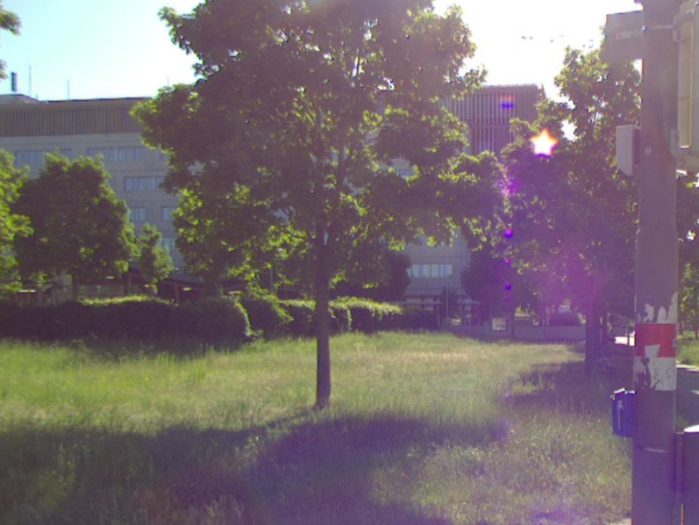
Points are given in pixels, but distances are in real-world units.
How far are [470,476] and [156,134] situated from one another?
10407 millimetres

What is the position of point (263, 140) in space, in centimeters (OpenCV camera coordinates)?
(-132, -190, 1490)

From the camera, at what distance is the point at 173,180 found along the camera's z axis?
16779 millimetres

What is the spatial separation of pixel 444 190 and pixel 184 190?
482cm

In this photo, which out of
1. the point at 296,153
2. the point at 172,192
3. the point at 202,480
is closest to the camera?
the point at 202,480

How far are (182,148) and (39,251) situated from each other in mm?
30048

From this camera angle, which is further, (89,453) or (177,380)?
(177,380)

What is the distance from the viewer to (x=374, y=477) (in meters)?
7.77

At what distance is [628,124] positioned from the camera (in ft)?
13.1

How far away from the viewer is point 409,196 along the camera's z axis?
50.7 feet

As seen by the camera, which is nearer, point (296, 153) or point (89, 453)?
point (89, 453)

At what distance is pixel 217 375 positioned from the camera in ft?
74.6

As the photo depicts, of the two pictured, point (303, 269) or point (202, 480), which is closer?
point (202, 480)

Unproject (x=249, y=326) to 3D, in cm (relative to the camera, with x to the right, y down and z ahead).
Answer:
(-423, 271, 3942)

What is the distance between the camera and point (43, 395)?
17579 mm

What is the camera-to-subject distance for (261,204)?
16.9 metres

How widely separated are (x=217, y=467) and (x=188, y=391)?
1136cm

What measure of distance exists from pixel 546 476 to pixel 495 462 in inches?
25.9

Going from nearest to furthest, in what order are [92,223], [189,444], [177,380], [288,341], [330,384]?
[189,444] → [330,384] → [177,380] → [288,341] → [92,223]

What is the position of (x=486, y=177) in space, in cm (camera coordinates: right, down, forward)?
(257, -153, 1627)

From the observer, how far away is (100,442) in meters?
8.62

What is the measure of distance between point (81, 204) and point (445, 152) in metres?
31.2

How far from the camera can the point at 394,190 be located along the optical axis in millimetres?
15304
